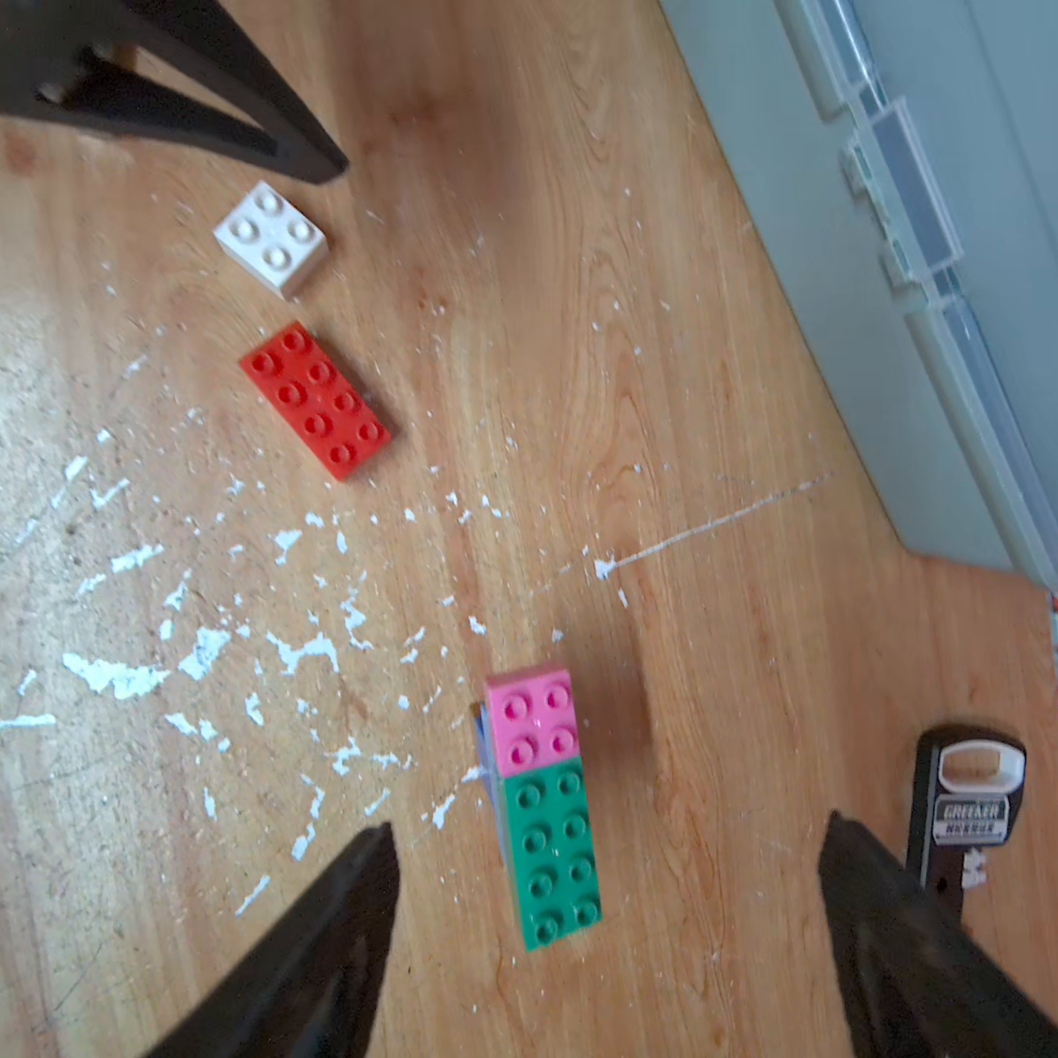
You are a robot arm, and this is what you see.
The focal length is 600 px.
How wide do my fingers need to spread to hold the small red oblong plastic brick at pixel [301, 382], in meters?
The small red oblong plastic brick at pixel [301, 382] has a width of 0.032 m.
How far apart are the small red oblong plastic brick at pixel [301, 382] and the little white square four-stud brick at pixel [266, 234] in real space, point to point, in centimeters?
As the crow flies, the small red oblong plastic brick at pixel [301, 382] to the little white square four-stud brick at pixel [266, 234] is 6.3 cm.
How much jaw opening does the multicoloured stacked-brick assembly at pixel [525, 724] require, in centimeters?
To fit around the multicoloured stacked-brick assembly at pixel [525, 724], the fingers should spread 3.5 cm.
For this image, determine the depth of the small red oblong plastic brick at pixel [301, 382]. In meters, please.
The small red oblong plastic brick at pixel [301, 382] lies at roughly 0.272 m from the camera.
